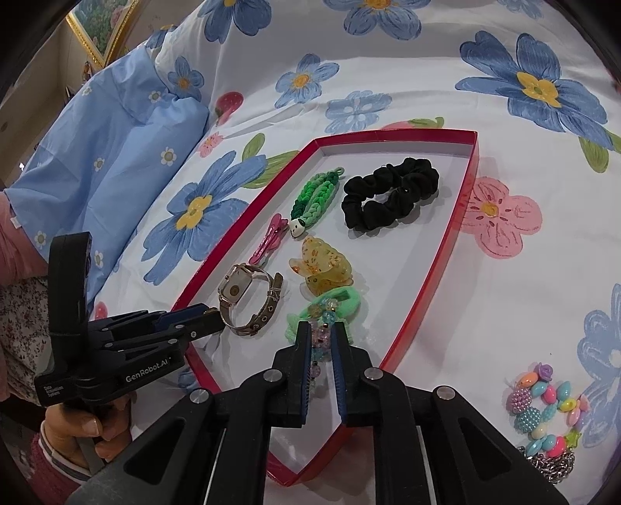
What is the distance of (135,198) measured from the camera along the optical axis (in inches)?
17.77

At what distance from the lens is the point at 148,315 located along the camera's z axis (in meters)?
0.179

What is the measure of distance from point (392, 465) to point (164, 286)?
1.057ft

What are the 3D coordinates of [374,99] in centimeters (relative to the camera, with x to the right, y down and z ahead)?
(8.8, -24.8, 28.4)

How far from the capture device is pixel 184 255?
0.293 m

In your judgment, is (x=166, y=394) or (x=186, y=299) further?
(x=186, y=299)

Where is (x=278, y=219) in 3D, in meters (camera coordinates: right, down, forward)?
(-0.037, -0.047, 0.233)

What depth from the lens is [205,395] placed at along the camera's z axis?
0.215 ft

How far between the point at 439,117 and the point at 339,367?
28.0 centimetres

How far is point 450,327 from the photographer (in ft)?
0.385

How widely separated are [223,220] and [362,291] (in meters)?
0.220

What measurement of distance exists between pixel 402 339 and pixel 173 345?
136 mm

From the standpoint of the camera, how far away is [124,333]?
0.504 feet

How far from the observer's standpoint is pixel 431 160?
0.196m

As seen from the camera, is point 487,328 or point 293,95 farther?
point 293,95

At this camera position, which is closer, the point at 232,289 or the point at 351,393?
the point at 351,393

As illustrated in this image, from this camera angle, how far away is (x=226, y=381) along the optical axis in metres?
0.164

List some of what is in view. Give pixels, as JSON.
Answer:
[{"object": "bead bracelet", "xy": [321, 342]}]
